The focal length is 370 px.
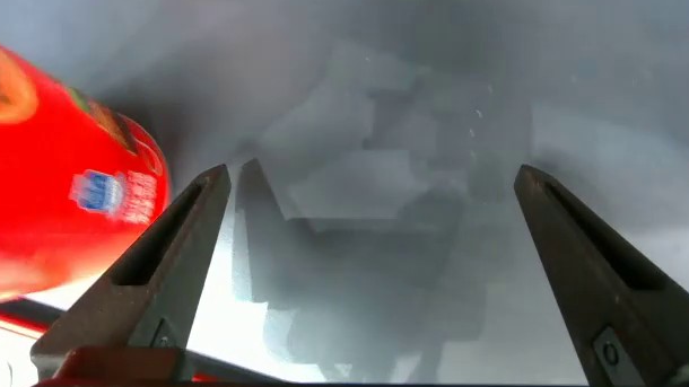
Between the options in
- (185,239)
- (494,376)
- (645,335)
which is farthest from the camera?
(494,376)

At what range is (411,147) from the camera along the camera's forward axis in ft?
0.499

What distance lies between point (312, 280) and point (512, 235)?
8.1cm

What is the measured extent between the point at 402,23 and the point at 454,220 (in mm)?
87

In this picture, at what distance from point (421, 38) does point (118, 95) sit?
0.130 metres

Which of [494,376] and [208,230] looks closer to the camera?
[208,230]

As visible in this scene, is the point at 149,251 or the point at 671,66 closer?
the point at 149,251

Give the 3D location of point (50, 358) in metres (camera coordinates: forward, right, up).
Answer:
(0.063, -0.050, -0.028)

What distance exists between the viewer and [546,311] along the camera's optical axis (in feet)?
0.475

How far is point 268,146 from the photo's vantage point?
14.8 centimetres

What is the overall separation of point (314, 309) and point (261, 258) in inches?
1.09

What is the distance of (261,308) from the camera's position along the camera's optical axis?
14.0 cm

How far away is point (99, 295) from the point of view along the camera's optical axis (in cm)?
7.4

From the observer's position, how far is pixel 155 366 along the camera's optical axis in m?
0.063

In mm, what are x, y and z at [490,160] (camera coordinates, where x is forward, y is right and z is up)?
(153, 60, 13)

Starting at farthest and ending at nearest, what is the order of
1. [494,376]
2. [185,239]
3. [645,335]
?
[494,376] → [185,239] → [645,335]

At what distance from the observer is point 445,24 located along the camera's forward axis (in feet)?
0.529

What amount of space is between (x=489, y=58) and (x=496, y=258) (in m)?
0.085

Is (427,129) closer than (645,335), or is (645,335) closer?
(645,335)

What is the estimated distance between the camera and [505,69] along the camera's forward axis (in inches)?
6.29

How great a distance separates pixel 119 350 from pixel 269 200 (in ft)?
0.279

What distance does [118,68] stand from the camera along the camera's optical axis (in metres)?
0.156

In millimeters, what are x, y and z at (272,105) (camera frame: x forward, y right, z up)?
(151, -29, 36)
